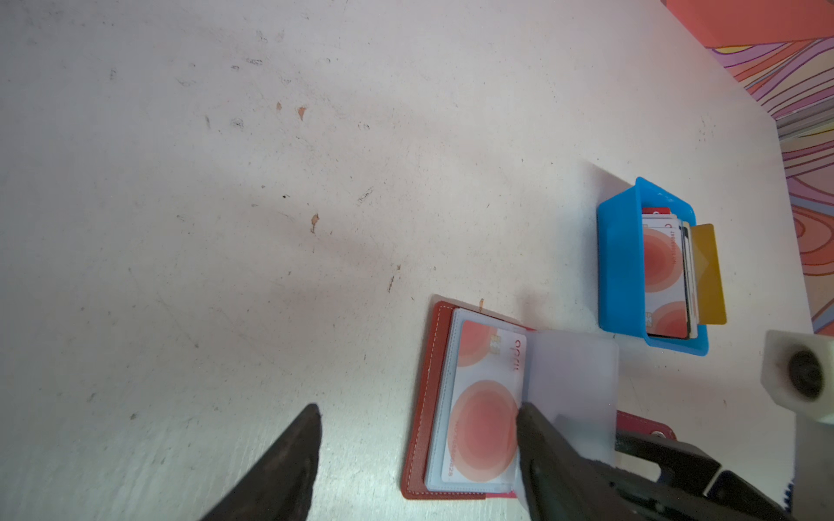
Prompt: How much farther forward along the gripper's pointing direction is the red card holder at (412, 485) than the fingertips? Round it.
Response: Along where the gripper points, the separation between its tips and the red card holder at (412, 485) is 3 centimetres.

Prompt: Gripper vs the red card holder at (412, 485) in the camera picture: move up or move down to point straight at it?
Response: The gripper, to aim squarely at the red card holder at (412, 485), must move in the image down.

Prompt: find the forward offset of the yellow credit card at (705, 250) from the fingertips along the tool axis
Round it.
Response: The along-axis distance from the fingertips to the yellow credit card at (705, 250) works out to 17 centimetres.

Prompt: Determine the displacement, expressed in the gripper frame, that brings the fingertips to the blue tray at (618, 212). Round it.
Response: Along the gripper's own axes, the blue tray at (618, 212) is offset from the fingertips by 18 centimetres to the right, 0 centimetres up and 18 centimetres forward.

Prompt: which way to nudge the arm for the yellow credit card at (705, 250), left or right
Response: Aligning the TCP with the yellow credit card at (705, 250) requires a shift to the right.

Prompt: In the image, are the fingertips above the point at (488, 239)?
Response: No.

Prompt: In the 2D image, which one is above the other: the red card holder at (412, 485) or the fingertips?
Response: In the 2D image, the fingertips are above the red card holder at (412, 485).

